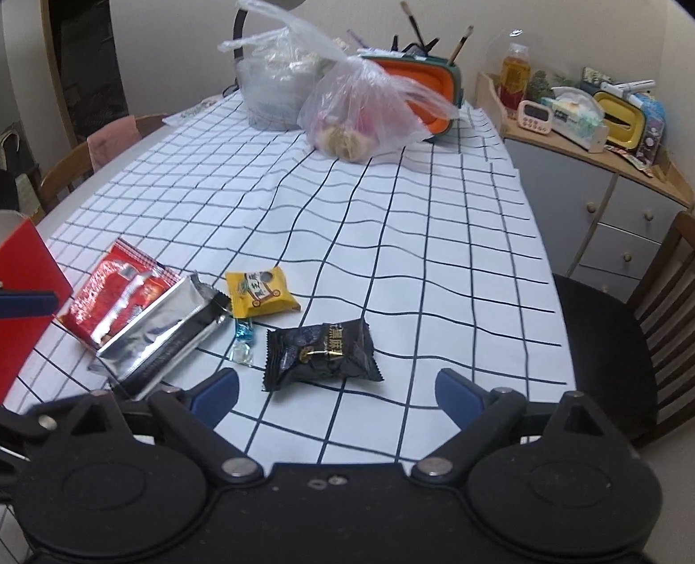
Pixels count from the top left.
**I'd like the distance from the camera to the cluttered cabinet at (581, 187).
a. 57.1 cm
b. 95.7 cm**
a. 57.1 cm

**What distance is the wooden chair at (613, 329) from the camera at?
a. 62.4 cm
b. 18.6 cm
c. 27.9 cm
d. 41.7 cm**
a. 62.4 cm

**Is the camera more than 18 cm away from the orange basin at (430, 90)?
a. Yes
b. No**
a. Yes

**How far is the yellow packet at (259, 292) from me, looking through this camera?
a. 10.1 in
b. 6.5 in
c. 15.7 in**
a. 10.1 in

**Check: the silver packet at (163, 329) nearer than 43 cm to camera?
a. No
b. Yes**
b. Yes

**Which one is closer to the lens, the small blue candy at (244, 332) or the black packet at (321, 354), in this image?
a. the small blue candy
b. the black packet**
b. the black packet

